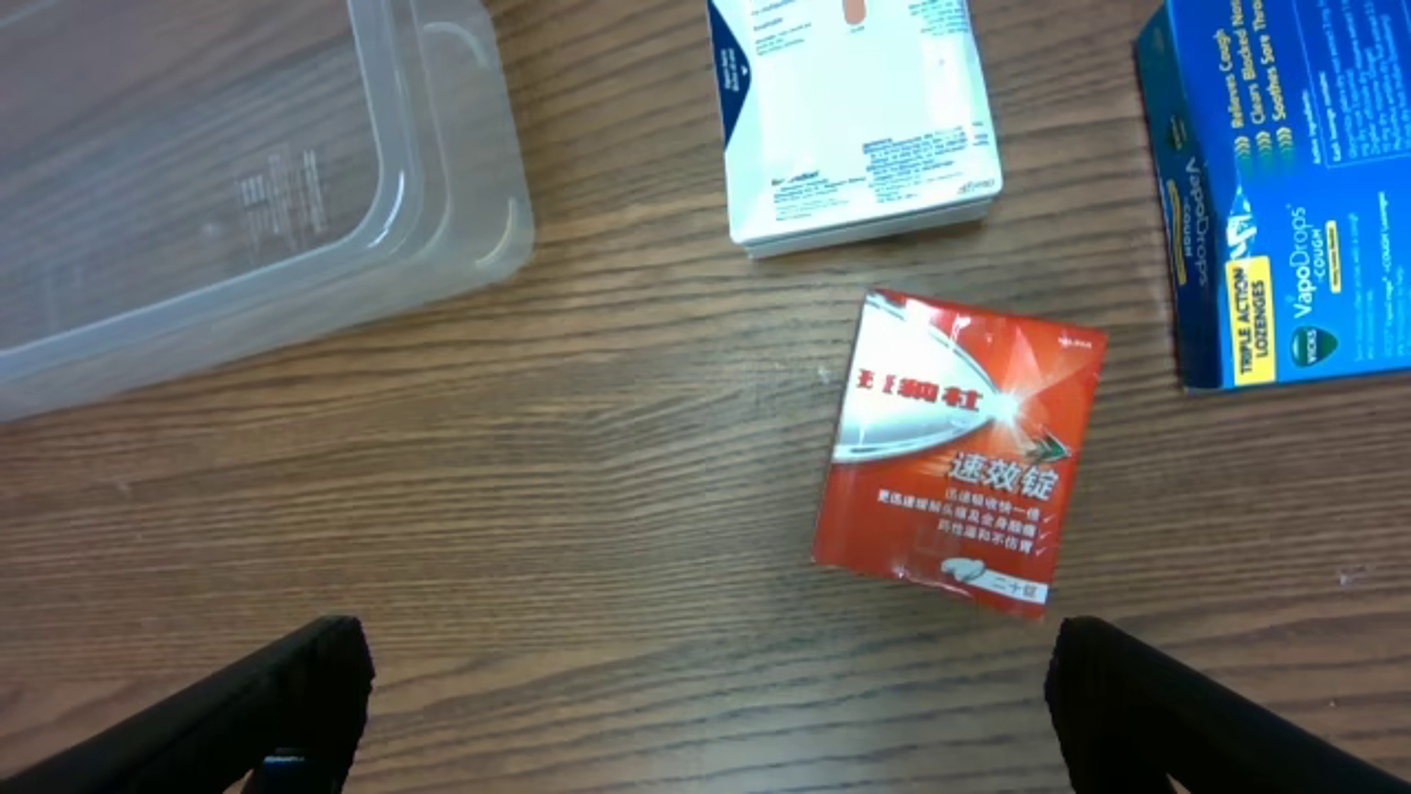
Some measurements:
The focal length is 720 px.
Tell me if the red box at <960, 451> is wider than 9.7cm.
no
Tell me the distance from the viewpoint to the white box at <856, 111>. Roughly is fine.
Looks like 21cm.
Estimate the distance from the camera to the blue box at <1293, 188>. Roughly is fine.
Maybe 19cm.
